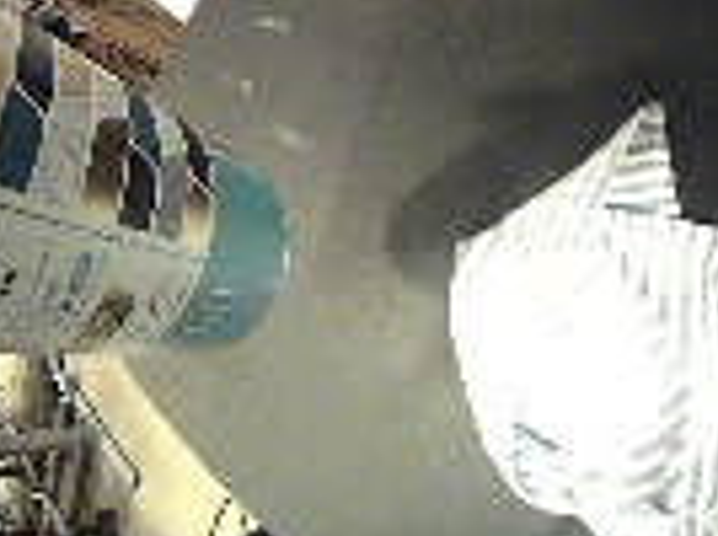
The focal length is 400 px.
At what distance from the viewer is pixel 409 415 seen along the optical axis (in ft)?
0.848

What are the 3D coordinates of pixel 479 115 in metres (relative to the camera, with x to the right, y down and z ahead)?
(0.079, -0.098, 0.243)

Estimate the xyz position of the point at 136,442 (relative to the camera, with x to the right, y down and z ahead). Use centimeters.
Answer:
(-96.5, 79.5, 160.3)

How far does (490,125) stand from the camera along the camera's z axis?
0.240 metres

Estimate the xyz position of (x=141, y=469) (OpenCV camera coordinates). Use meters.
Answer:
(-0.943, 0.916, 1.588)

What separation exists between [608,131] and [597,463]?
0.181 m

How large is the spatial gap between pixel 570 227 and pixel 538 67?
11.8cm

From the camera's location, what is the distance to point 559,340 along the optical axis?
176 mm

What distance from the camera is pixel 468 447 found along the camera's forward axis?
24.1cm

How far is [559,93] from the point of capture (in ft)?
0.720

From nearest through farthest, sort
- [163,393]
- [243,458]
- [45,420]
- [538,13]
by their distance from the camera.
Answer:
[538,13], [243,458], [163,393], [45,420]

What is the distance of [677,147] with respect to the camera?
0.188 metres

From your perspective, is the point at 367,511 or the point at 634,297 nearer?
the point at 634,297

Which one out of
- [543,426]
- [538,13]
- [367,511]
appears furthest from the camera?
[367,511]

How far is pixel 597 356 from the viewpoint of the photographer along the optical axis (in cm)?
16.2

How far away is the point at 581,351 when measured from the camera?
169 millimetres

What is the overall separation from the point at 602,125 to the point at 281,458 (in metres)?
0.324

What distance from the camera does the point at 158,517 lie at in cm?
153.9

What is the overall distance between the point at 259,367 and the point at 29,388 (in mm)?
2891

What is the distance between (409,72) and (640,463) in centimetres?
26.7

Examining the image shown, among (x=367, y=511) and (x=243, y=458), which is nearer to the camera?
(x=367, y=511)

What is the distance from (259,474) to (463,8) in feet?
1.290

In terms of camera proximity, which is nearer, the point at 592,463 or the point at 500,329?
the point at 592,463
